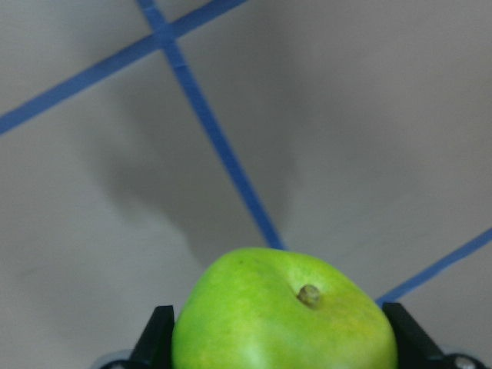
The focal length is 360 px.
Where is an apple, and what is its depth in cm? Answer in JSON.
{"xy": [267, 307], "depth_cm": 12.4}
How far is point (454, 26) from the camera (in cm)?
27.2
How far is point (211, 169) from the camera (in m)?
0.262
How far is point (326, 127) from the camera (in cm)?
27.1
